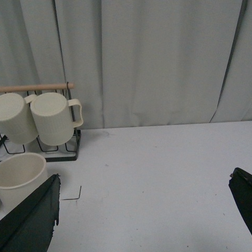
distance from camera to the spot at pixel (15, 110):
0.419 m
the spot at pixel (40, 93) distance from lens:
0.513 m
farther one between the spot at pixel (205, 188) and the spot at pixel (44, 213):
The spot at pixel (205, 188)
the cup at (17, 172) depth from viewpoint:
0.406 m
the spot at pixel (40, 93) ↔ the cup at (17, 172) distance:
0.205 m
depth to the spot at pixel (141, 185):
0.453 m
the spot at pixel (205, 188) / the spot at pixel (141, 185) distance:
0.134 m
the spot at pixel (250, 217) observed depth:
0.087 m
